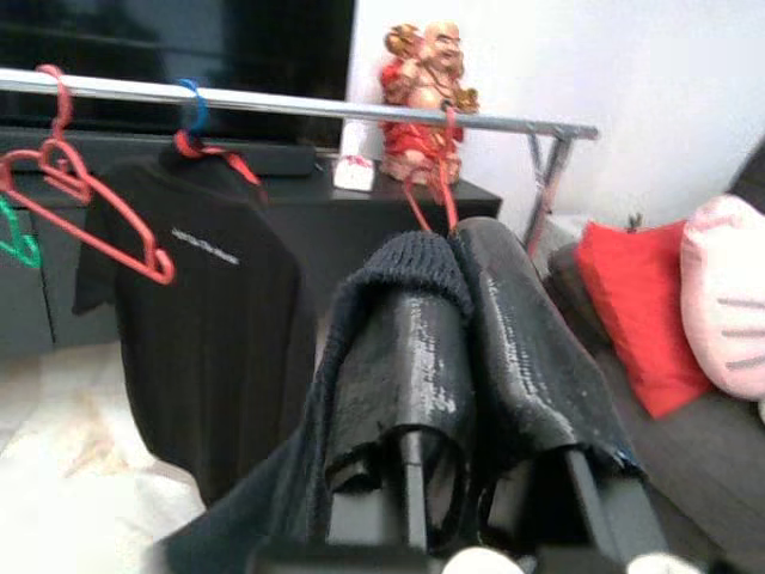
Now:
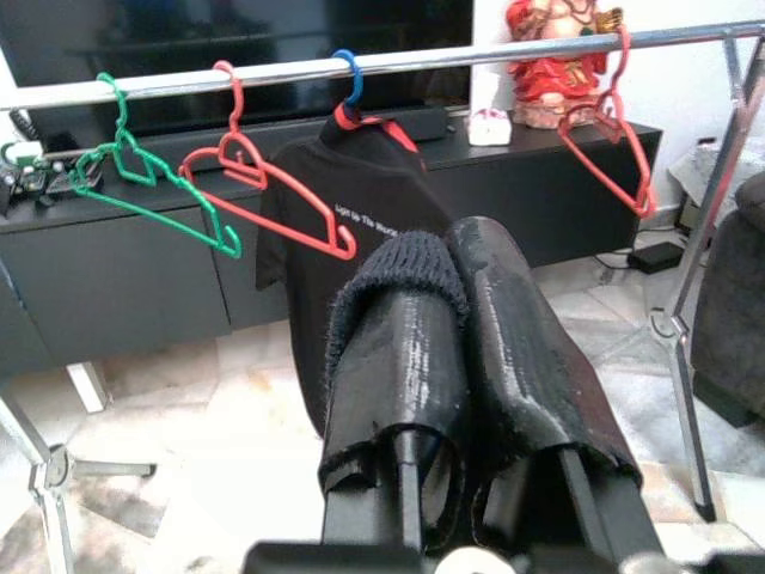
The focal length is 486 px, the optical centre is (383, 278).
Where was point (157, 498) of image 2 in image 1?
out of view
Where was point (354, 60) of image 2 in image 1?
[197, 91]
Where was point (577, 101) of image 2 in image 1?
[433, 161]
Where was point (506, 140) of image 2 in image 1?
[368, 187]
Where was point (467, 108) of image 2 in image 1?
[337, 152]
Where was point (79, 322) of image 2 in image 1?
out of view
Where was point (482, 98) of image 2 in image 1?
[351, 145]
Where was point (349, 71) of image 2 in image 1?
[194, 101]
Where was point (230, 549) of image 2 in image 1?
out of view
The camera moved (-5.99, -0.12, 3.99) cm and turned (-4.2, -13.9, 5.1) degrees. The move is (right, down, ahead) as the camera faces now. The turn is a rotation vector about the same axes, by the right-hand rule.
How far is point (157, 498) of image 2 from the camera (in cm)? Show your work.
In image 1: out of view, so can't triangulate
Estimated depth ≈ 100.2 cm
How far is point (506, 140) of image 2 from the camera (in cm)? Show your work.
In image 1: (368, 187)
Lens distortion: small
Corrected for the turn = (368, 187) rotated by (4.2, 13.9, -5.1) degrees = (478, 144)
Disparity in x = 478 - 506 = -28 px
Pixels from centre = 478 - 383 = 95 px
Depth = (focal length × move right - pixels from centre × move ahead) / disparity = (486 × (-5.99) - 95 × 3.99) / (-28) = (-2911.14 - 379.05) / (-28) = -3290.19 / (-28) = 117.5 cm
